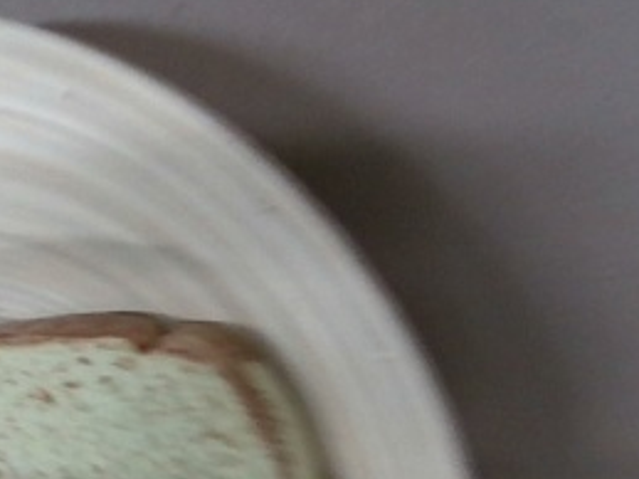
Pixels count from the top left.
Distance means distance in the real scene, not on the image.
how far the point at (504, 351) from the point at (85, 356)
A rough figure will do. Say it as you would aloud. four inches
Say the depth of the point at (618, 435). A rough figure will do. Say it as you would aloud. ten inches
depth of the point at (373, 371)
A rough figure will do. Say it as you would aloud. nine inches
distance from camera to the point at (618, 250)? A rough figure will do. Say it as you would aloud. nine inches
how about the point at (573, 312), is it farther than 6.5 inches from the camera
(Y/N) Y
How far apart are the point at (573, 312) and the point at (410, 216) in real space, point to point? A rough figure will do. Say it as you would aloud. two inches
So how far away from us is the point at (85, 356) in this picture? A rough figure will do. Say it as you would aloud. nine inches
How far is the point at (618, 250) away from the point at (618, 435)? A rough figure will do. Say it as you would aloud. two inches
